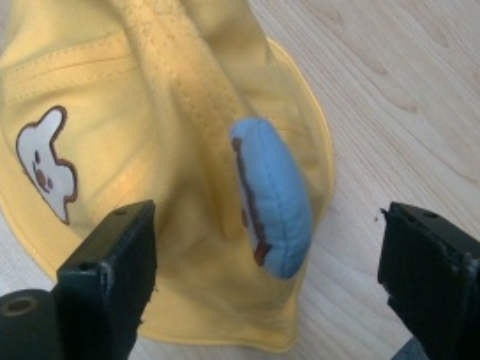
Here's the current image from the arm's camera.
[request] If the blue ear @ (x=276, y=214) stays put and the yellow hat @ (x=103, y=127) is nudged so they separate, which way is the yellow hat @ (x=103, y=127) nudged, left or right, as the camera sees it?
[reply] left
[request] Counting items across the picture from one side, which side, right or left, should you count from for the yellow hat @ (x=103, y=127) to be counted after the blue ear @ (x=276, y=214)?
[reply] right
